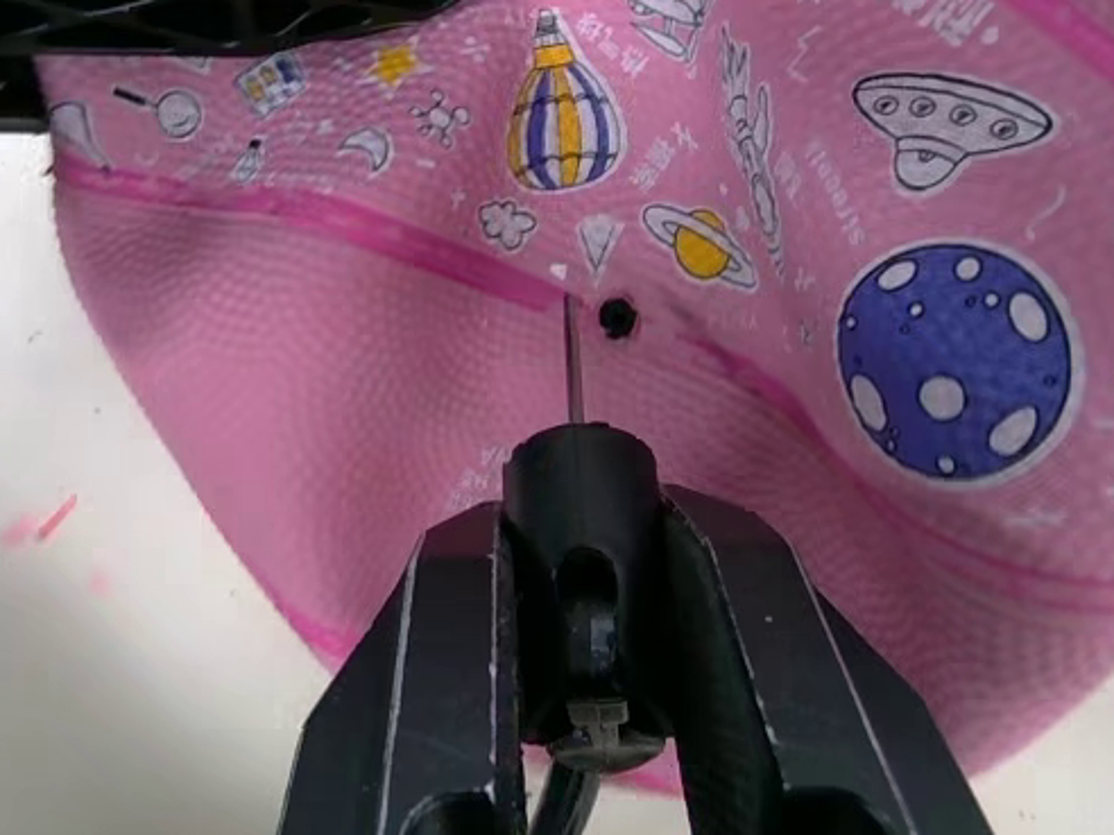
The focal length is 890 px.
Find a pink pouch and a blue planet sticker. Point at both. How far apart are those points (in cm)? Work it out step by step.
Pink pouch: pixel (890, 179), depth ≈ 9.4 cm
Blue planet sticker: pixel (956, 351), depth ≈ 8.8 cm
Offset in the image plane ≈ 2.0 cm
Depth offset = 9.4 - 8.8 = 0.6 cm
Total distance = √(offset in the image plane² + depth offset²) = √(2.0² + 0.6²) = 2.1 cm
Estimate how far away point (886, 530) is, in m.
0.101
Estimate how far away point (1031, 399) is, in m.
0.083
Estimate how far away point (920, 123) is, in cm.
9.0
